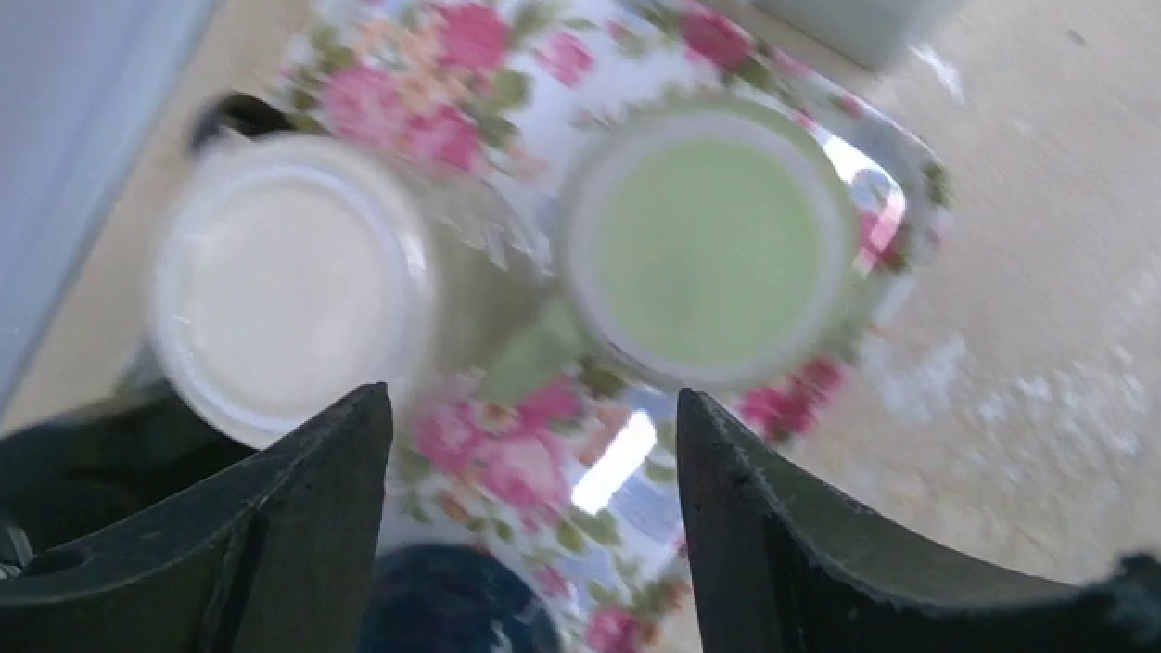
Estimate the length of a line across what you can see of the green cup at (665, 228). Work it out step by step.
Physical size ≈ 5.8 cm
Endpoints: (659, 106), (673, 387)
Size in the image = √((673 - 659)² + (387 - 106)²) = 281 px
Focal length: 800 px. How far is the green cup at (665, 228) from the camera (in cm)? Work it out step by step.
Depth = focal length · physical size / size in the image = 800 · 5.8 / 281 = 16.5 cm
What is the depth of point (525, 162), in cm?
27.5
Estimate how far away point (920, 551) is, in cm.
7.7
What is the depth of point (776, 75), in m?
0.251
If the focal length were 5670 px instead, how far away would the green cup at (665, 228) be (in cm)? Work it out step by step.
Depth = focal length · physical size / size in the image = 5670 · 5.8 / 281 = 117.0 cm
